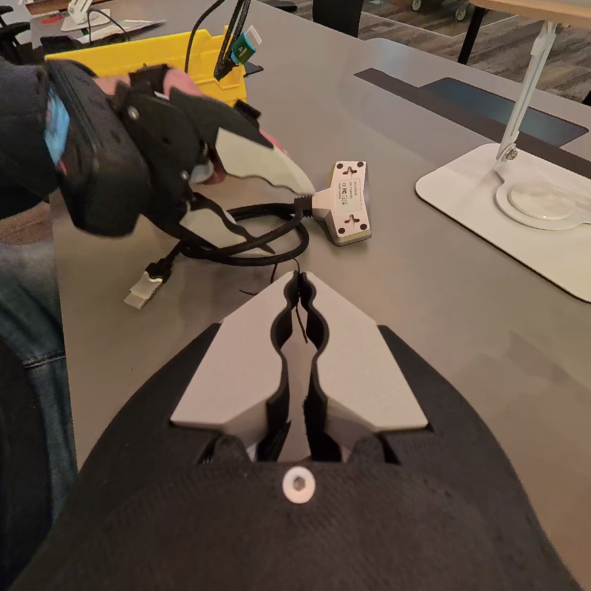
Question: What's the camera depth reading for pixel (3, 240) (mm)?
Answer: Around 1439 mm

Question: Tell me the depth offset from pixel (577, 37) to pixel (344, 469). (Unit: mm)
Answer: Around -2235 mm

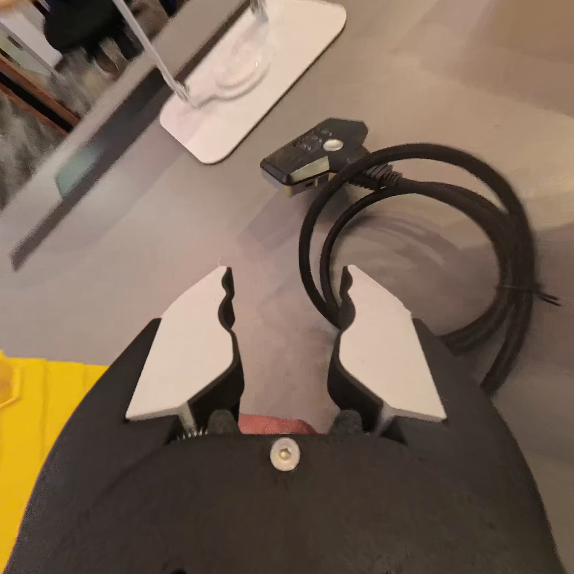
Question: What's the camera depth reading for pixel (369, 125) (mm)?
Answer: Around 217 mm

